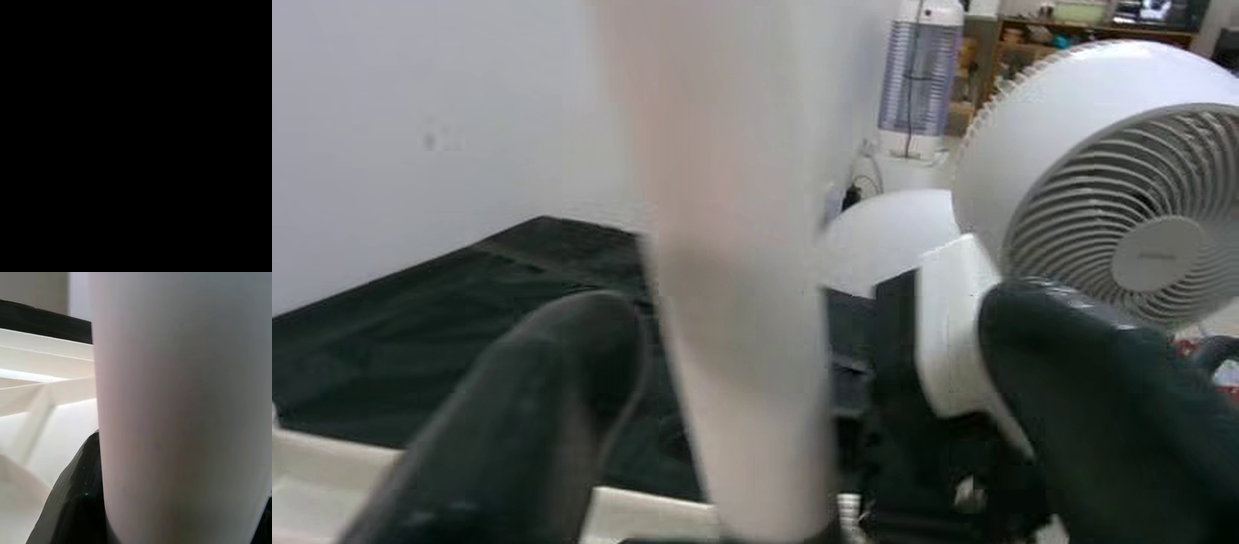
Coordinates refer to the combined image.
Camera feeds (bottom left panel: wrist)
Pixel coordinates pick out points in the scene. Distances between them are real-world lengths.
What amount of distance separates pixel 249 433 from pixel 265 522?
3.1cm

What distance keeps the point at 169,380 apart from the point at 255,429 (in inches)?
0.88

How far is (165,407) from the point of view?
0.155ft

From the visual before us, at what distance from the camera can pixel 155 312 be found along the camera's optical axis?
41 millimetres

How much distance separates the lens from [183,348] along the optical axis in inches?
1.66

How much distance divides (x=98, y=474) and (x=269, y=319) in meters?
0.053

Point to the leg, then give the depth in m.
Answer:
(200,408), 0.046 m

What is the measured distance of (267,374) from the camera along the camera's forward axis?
0.044 metres

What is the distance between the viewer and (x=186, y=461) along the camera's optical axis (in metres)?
0.051

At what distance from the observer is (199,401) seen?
0.148ft

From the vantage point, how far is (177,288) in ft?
0.127

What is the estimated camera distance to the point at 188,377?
44mm

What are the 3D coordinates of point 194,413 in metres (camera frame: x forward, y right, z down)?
(0.046, 0.012, 0.001)

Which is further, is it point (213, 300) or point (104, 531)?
point (104, 531)

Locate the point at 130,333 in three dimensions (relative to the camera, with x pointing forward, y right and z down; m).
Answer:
(0.046, -0.001, -0.015)
